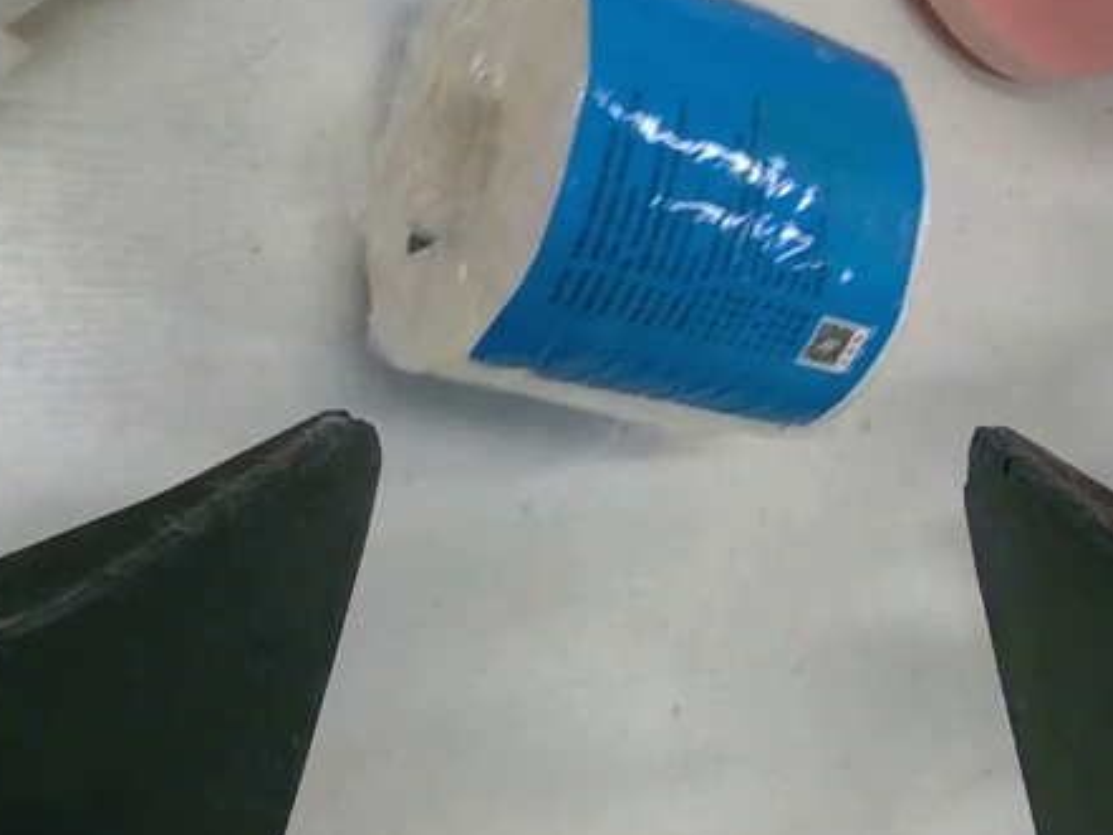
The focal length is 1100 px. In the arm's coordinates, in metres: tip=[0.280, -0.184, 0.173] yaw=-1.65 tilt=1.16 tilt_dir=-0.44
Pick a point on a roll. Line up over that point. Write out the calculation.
Roll: pixel (644, 218)
Where the gripper would land: (287, 455)
Error right in the image ≈ 0.033 m
Error up in the image ≈ 0.046 m
Image right, in the arm's axes = (cos(yaw), sin(yaw)) = (cos(-1.65), sin(-1.65)) = (-0.079, -0.997)
Image up, in the arm's axes = (-sin(yaw), cos(yaw)) = (0.997, -0.079)
Move = error right × image right + error up × image up = 0.033 × (-0.079, -0.997) + 0.046 × (0.997, -0.079) = (0.043, -0.037) m
Target = tip + move = (0.280, -0.184) + (0.043, -0.037) = (0.323, -0.221) m
Length of the move = √(0.043² + (-0.037)²) = 0.057 m
Lined up before the move (within 0.02 m)? 0.057 ≥ 0.02, so no
